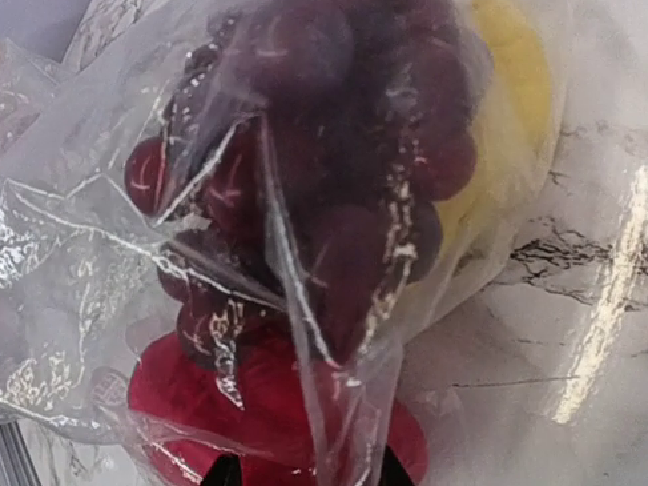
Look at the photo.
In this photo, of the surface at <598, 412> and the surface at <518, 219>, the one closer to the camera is the surface at <598, 412>.
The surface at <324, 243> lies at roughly 8.3 centimeters from the camera.
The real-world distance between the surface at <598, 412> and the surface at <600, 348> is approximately 1.8 centimeters.
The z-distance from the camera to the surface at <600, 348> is 11.4 centimeters.
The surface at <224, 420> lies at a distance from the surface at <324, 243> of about 5.1 centimeters.
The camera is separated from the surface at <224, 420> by 10.1 centimeters.
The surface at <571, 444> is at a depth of 11.2 centimeters.
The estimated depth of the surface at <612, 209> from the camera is 12.1 centimeters.
